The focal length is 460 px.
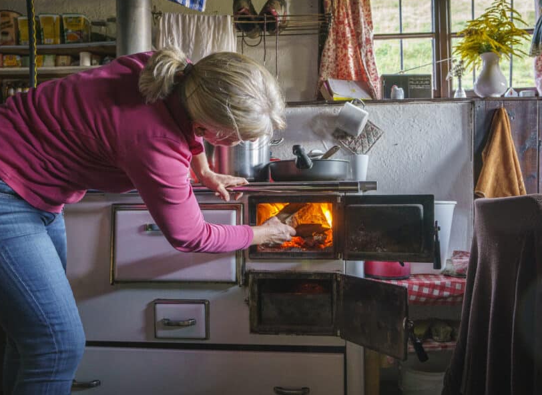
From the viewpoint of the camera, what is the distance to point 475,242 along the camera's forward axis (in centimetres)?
163

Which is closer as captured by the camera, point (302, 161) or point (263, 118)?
point (263, 118)

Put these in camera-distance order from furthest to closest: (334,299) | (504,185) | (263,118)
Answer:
(504,185) > (334,299) > (263,118)

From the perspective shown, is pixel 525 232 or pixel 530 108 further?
pixel 530 108

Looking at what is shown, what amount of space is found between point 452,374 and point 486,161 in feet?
4.60

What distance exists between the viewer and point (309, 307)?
187 centimetres

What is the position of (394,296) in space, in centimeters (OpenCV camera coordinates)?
(42, 34, 159)

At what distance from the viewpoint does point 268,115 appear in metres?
1.15

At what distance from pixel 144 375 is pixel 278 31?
2100 millimetres

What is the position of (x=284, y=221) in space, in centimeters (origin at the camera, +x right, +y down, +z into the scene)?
(6, 10, 198)

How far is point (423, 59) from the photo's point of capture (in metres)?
3.03

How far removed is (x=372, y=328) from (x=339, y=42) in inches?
72.8

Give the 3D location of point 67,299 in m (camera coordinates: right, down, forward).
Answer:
(-0.52, 0.26, 1.16)

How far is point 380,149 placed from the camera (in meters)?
2.73

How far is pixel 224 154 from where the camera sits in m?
2.13

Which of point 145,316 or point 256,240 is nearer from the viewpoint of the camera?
point 256,240

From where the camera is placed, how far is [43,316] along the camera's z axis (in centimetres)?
110

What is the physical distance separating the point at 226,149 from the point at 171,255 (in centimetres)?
55

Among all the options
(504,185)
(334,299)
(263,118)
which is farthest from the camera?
(504,185)

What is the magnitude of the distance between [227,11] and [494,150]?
1.83 m

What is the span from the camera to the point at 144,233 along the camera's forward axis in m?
1.88

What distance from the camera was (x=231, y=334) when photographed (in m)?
1.86

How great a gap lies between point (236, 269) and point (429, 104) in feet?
5.24
